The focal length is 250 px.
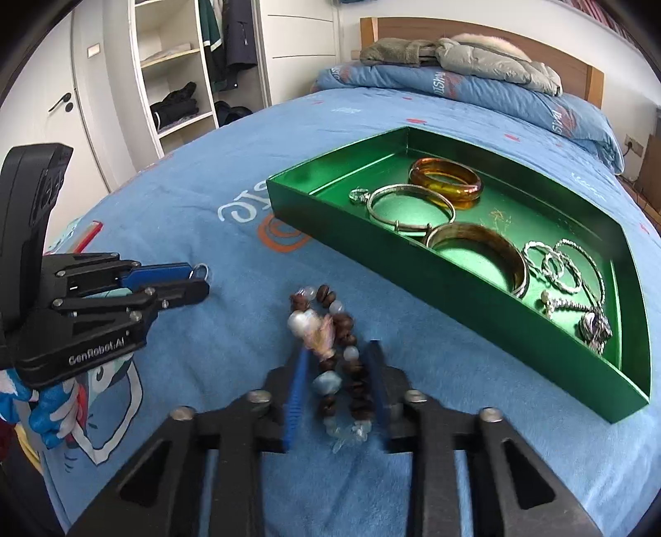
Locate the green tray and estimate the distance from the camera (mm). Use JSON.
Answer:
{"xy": [413, 264], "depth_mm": 127}

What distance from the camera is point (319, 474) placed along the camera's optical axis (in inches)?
3.33

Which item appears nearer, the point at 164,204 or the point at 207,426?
the point at 207,426

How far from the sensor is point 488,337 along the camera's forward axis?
0.376 ft

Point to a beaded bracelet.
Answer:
(330,343)

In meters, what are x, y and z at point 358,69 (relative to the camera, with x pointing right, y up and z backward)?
(0.105, 1.029, -0.914)

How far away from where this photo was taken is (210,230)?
201mm

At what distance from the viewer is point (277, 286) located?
154mm

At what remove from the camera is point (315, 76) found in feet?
4.149

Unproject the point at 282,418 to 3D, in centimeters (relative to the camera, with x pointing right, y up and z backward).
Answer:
(-1.6, -4.2, -6.9)

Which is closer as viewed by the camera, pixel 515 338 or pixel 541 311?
pixel 515 338

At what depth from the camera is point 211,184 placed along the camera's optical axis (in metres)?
0.272

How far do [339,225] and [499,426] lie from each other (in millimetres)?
132

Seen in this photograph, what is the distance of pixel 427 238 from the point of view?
0.156m

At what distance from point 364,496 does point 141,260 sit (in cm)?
25.1

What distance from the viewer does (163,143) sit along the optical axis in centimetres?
113.8

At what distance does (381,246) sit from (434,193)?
0.103m

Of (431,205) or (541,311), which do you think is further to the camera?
(431,205)

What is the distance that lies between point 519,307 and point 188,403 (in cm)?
17.0
